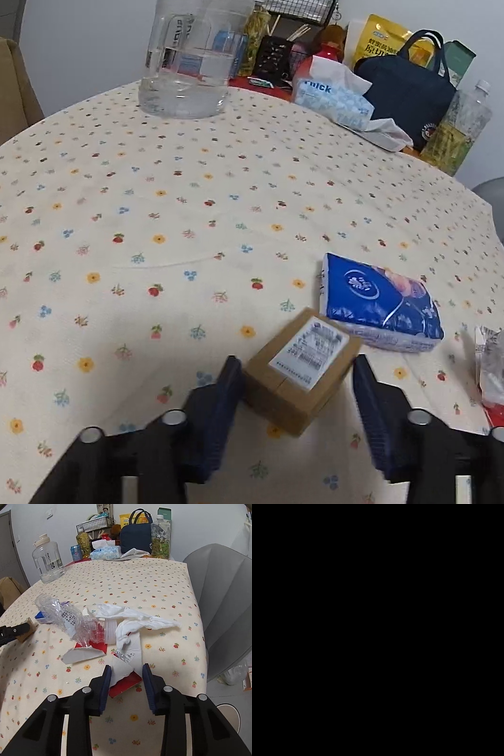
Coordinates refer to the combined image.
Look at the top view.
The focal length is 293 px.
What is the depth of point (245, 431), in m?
0.112
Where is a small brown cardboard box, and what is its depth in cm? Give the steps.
Pixel: (301, 369)
Opposite edges: (267, 343), (332, 394)
Apparent span = sqrt((332 - 267)^2 + (394 - 343)^2) = 83 px
Physical span: about 3.3 cm
Distance from the camera = focal length * physical span / apparent span = 293 * 3.3 / 83 = 11.6 cm
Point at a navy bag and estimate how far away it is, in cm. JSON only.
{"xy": [409, 93], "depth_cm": 47.7}
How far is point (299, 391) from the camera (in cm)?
10.4
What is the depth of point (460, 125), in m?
0.439
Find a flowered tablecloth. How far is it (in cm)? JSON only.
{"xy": [105, 223], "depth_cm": 15.5}
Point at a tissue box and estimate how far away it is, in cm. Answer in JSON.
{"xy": [328, 93], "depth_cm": 42.0}
